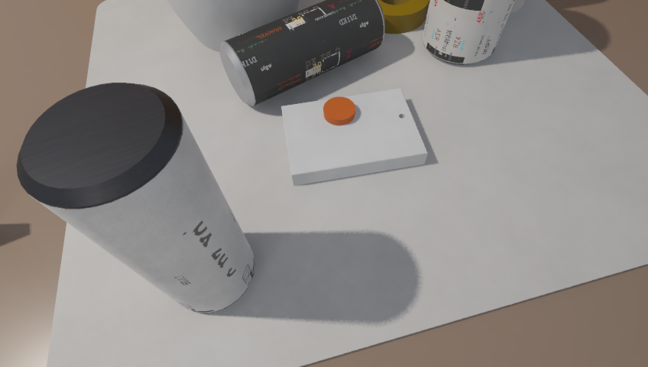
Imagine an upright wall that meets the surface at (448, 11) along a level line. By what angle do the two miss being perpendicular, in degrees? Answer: About 90°.
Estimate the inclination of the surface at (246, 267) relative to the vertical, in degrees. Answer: About 0°.
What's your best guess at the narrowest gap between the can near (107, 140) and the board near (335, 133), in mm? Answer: About 52 mm.
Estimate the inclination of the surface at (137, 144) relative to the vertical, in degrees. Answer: About 90°.
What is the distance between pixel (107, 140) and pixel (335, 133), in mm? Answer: About 175 mm.
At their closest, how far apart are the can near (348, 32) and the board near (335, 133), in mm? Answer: About 13 mm.
